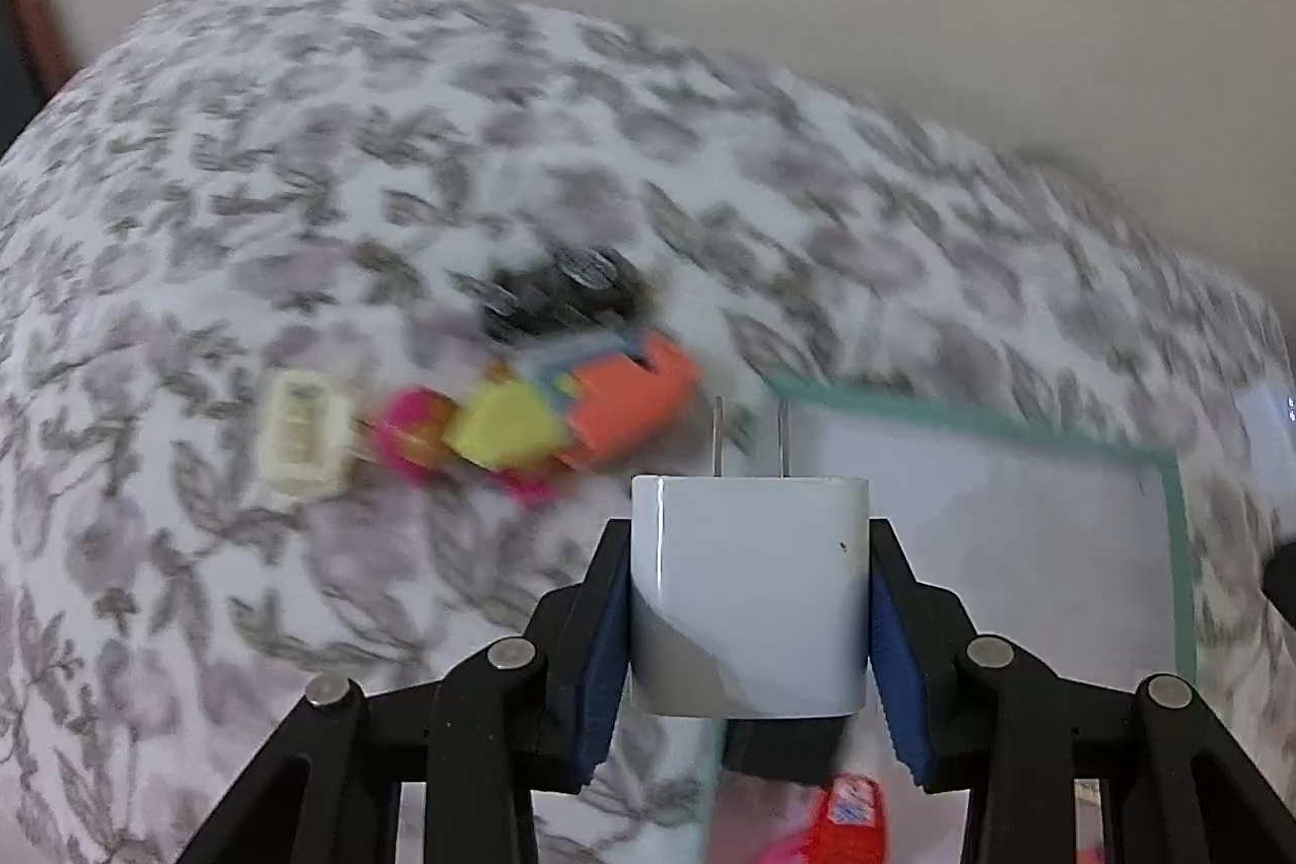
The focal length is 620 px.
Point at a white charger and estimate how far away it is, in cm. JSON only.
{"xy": [747, 570], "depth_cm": 9.9}
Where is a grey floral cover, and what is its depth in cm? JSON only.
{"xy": [285, 176], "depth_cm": 29.8}
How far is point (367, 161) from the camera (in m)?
0.312
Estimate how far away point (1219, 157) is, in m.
0.367
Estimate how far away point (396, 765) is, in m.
0.061
